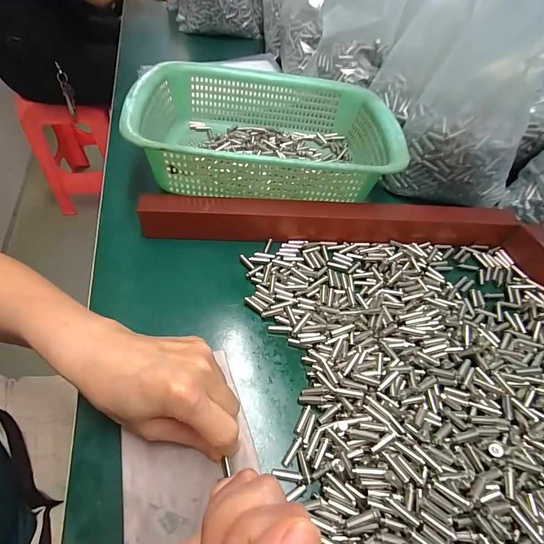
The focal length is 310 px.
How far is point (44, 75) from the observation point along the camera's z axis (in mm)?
1008

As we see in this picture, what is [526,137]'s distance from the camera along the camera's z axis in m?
0.40

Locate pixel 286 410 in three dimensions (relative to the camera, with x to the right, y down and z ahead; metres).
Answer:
(0.010, 0.107, 0.234)

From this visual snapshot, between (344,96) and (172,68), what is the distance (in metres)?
0.24

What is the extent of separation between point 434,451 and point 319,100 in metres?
0.45

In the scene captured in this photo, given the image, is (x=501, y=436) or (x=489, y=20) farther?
(x=489, y=20)

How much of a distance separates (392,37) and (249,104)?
216 millimetres

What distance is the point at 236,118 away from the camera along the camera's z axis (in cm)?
47.5

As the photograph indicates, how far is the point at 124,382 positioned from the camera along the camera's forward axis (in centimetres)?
17.9

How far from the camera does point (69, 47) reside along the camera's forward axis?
95.9cm

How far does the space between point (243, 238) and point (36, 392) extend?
30.8cm

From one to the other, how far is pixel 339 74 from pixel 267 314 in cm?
40.2

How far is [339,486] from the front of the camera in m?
0.19

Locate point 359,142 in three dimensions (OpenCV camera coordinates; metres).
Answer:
(0.119, -0.177, 0.442)

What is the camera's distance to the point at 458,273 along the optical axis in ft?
1.12

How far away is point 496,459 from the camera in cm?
21.1

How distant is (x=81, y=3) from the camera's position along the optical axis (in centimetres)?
87.1

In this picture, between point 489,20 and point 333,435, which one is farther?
point 489,20

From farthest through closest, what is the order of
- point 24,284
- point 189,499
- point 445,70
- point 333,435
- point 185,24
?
1. point 185,24
2. point 445,70
3. point 24,284
4. point 333,435
5. point 189,499

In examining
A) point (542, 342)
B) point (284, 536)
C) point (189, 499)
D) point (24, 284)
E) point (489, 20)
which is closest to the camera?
point (284, 536)

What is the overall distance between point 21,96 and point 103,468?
1355 millimetres

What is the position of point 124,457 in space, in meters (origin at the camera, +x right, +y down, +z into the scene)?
(-0.098, 0.124, 0.198)

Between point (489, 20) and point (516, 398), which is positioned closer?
point (516, 398)
